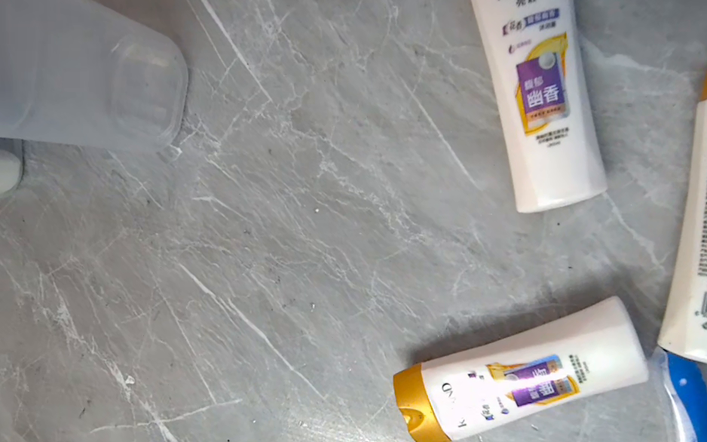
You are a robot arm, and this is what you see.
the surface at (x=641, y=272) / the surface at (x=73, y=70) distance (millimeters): 280
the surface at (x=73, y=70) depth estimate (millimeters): 254
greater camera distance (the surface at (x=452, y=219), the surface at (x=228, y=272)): surface at (x=228, y=272)
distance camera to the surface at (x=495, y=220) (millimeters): 258
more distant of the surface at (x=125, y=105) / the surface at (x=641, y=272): surface at (x=125, y=105)
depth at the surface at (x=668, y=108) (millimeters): 230
